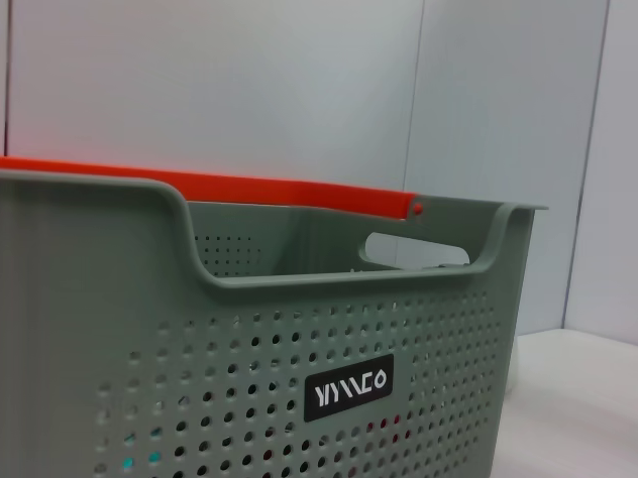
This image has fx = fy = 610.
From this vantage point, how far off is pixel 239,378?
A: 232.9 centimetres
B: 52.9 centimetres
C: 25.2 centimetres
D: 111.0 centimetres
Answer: C: 25.2 centimetres
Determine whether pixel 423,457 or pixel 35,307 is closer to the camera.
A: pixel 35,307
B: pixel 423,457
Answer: A: pixel 35,307
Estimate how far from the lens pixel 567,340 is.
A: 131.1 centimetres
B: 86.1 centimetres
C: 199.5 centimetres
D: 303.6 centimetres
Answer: B: 86.1 centimetres
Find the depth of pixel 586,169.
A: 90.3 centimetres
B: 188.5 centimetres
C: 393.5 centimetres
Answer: A: 90.3 centimetres
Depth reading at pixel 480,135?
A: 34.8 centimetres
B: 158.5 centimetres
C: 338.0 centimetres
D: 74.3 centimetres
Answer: D: 74.3 centimetres
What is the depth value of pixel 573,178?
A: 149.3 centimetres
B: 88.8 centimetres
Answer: B: 88.8 centimetres
